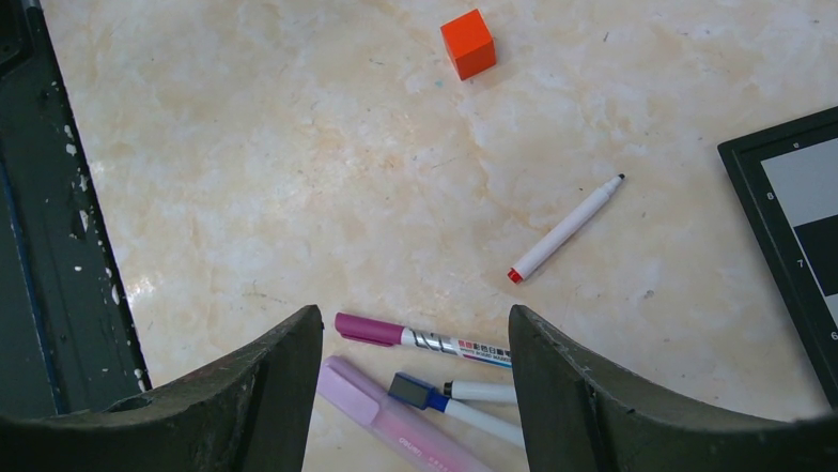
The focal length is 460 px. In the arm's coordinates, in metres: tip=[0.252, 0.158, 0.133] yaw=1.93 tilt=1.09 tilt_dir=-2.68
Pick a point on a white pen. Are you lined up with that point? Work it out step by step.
White pen: pixel (573, 221)
Going straight down, the gripper lands at: (458, 332)
Gap right in the image: about 0.067 m
Gap up in the image: about 0.060 m
Image right, in the arm's axes = (cos(yaw), sin(yaw)) = (cos(1.93), sin(1.93)) = (-0.352, 0.936)
Image up, in the arm's axes = (-sin(yaw), cos(yaw)) = (-0.936, -0.352)
Move = gap right * image right + gap up * image up = 0.067 * (-0.352, 0.936) + 0.060 * (-0.936, -0.352) = (-0.080, 0.042) m
New position = tip + move = (0.252, 0.158) + (-0.080, 0.042) = (0.172, 0.200) m
Distance to move = sqrt((-0.080)^2 + 0.042^2) = 0.090 m
Lined up (within 0.02 m)? 0.090 >= 0.02, so no
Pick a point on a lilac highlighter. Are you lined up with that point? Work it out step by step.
Lilac highlighter: pixel (406, 432)
Going straight down, the gripper lands at: (458, 332)
Gap right in the image: about -0.028 m
Gap up in the image: about -0.054 m
Image right, in the arm's axes = (cos(yaw), sin(yaw)) = (cos(1.93), sin(1.93)) = (-0.352, 0.936)
Image up, in the arm's axes = (-sin(yaw), cos(yaw)) = (-0.936, -0.352)
Move = gap right * image right + gap up * image up = -0.028 * (-0.352, 0.936) + (-0.054) * (-0.936, -0.352) = (0.060, -0.007) m
New position = tip + move = (0.252, 0.158) + (0.060, -0.007) = (0.312, 0.151) m
Distance to move = sqrt(0.060^2 + (-0.007)^2) = 0.060 m
Lined up (within 0.02 m)? 0.060 >= 0.02, so no
